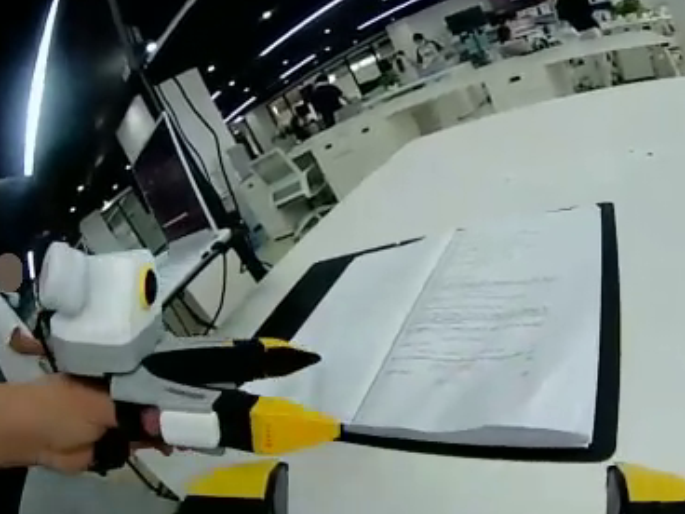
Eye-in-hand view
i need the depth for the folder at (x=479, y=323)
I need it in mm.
about 317 millimetres
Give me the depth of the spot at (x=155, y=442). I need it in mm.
about 200 millimetres
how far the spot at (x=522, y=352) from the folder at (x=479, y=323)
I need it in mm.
about 61 millimetres
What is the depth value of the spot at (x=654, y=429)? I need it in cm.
about 15.7 centimetres
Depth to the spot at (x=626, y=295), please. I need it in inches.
about 10.0 inches
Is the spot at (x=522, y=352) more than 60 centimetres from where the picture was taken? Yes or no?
no
